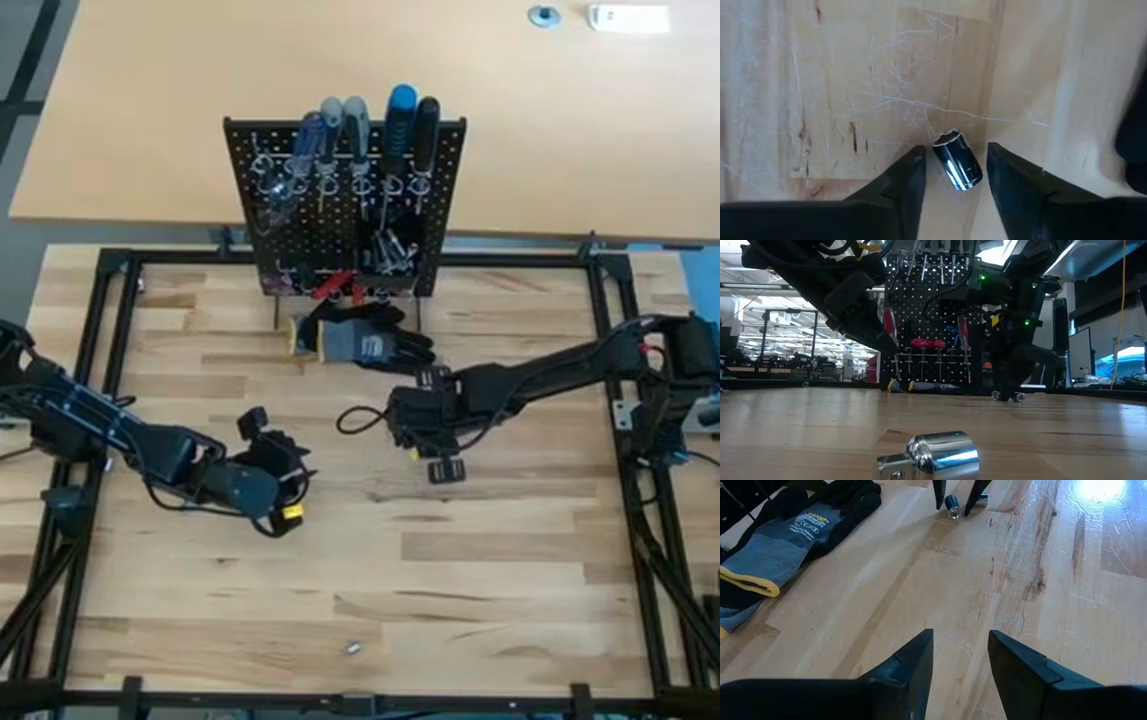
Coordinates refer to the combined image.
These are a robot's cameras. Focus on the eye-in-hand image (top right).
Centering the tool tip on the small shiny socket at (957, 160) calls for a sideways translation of 1mm to the right.
